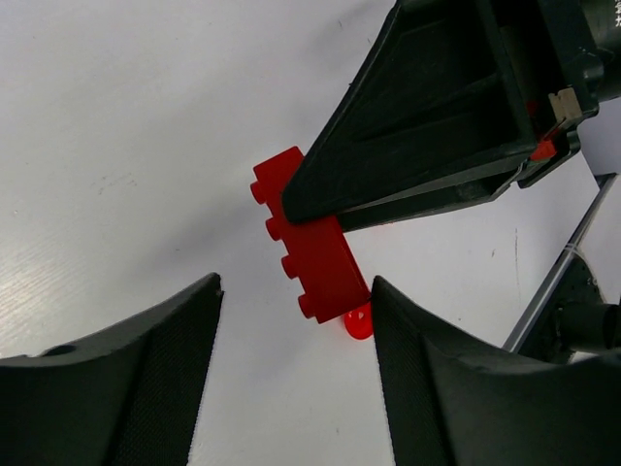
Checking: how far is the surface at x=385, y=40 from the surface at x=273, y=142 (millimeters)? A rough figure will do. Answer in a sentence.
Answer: The real-world distance between the surface at x=385, y=40 and the surface at x=273, y=142 is approximately 214 millimeters.
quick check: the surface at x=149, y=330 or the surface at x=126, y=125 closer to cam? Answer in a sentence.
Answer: Between the surface at x=149, y=330 and the surface at x=126, y=125, the one more in the foreground is the surface at x=149, y=330.
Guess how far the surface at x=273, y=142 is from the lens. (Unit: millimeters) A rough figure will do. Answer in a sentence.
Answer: Relative to the camera, the surface at x=273, y=142 sits at a depth of 329 millimeters.
